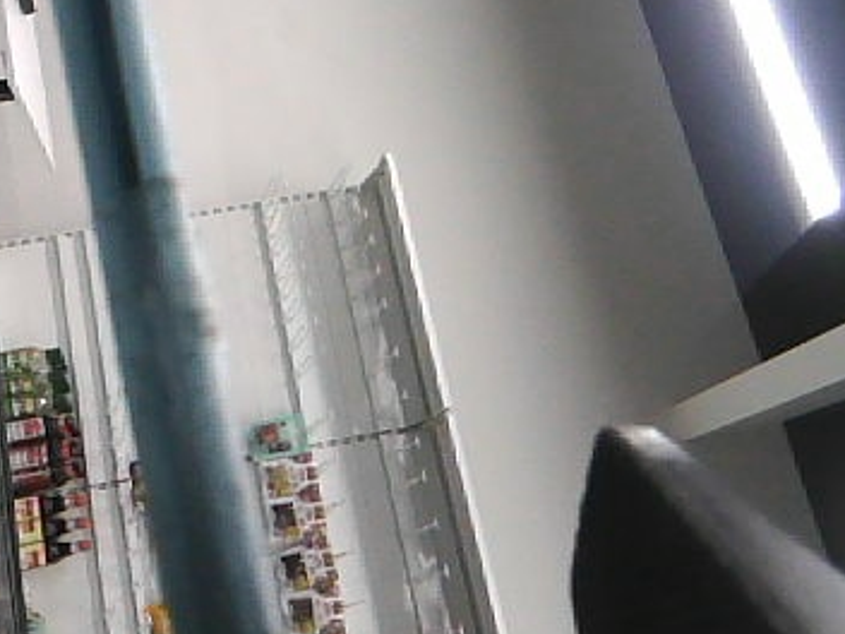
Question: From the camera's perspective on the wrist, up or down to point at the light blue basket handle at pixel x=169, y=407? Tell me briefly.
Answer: It's up.

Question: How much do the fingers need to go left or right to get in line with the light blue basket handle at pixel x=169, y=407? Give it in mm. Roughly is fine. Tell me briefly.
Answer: My estimate is 10 mm to the left.

